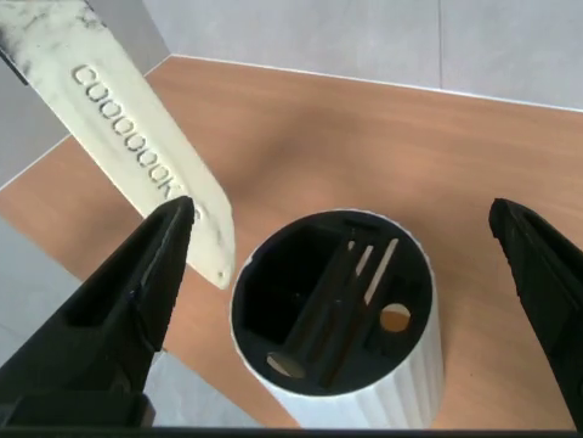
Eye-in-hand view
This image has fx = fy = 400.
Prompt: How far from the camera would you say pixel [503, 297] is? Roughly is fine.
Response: Somewhere near 0.43 m.

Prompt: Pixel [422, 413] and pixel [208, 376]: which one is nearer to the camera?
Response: Pixel [422, 413] is closer to the camera.

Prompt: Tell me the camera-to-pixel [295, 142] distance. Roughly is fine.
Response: The depth is 0.74 m.

